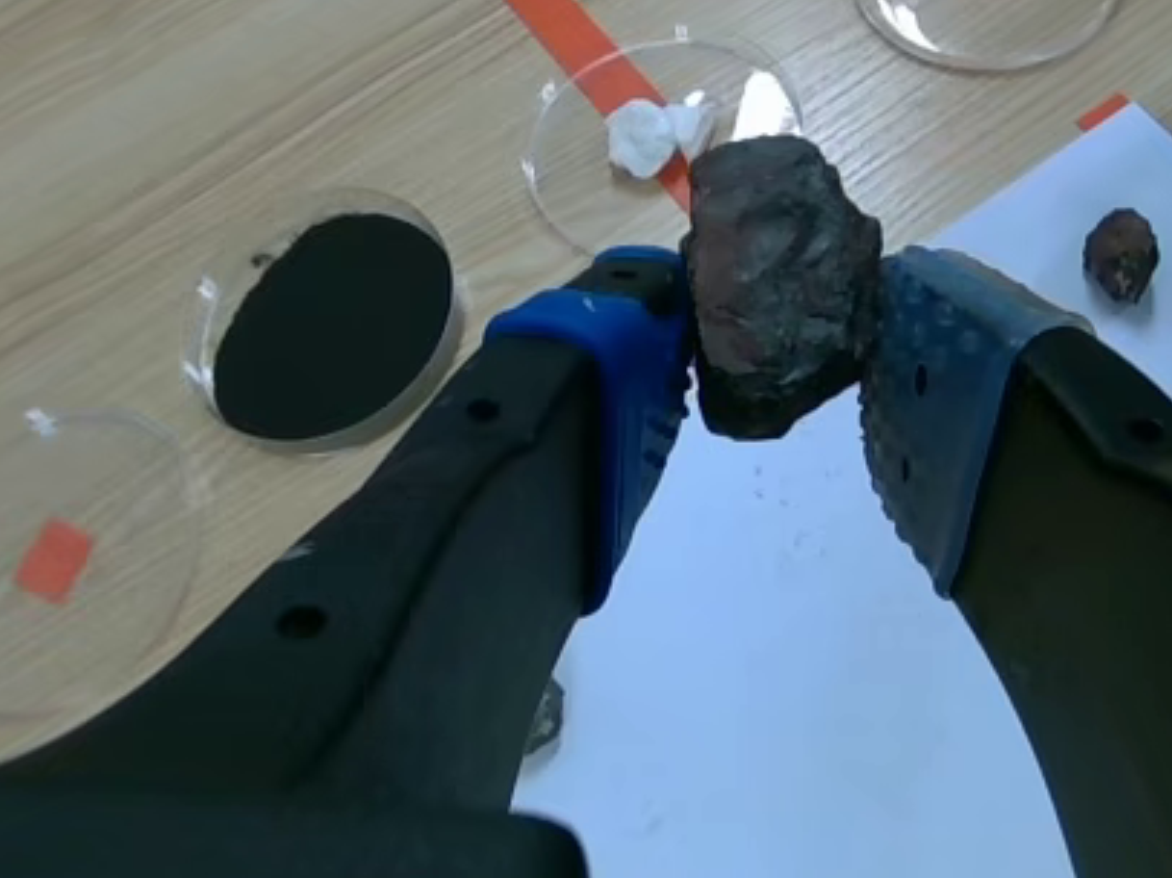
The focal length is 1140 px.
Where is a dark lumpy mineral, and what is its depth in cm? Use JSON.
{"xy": [777, 252], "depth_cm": 13.5}
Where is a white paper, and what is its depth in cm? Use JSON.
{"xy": [792, 775], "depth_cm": 27.4}
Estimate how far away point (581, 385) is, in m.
0.115
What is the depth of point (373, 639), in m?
0.075
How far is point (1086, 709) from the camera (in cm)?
10.3
